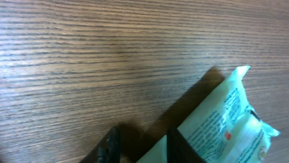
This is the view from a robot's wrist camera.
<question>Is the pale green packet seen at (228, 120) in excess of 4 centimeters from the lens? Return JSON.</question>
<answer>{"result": true}</answer>
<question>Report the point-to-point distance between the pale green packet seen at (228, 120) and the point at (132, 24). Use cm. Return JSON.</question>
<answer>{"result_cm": 9.8}</answer>
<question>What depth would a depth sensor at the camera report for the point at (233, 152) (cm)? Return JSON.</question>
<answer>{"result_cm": 10.4}</answer>
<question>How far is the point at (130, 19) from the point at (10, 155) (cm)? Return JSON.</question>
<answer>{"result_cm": 11.0}</answer>
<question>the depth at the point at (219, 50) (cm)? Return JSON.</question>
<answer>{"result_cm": 12.9}</answer>
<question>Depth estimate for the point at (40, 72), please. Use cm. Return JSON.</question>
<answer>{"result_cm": 8.5}</answer>
